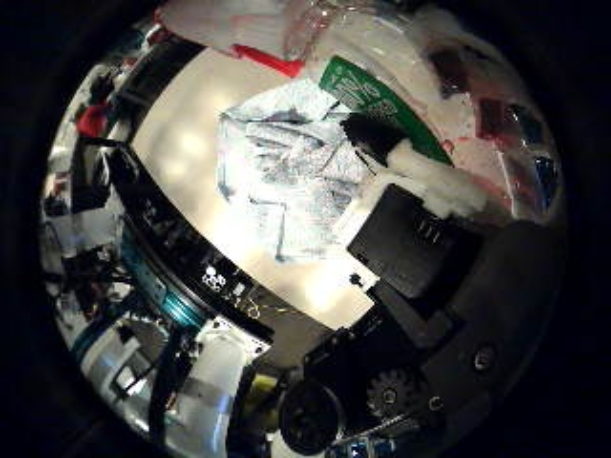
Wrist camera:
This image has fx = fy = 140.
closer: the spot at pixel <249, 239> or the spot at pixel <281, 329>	The spot at pixel <249, 239>.
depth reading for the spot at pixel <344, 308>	30.1 centimeters.
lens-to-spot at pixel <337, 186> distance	21.7 centimeters.
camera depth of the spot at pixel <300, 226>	26.6 centimeters.
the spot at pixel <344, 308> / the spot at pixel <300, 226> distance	21.8 centimeters.
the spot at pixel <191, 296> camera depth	23.5 centimeters.
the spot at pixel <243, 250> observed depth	27.3 centimeters.
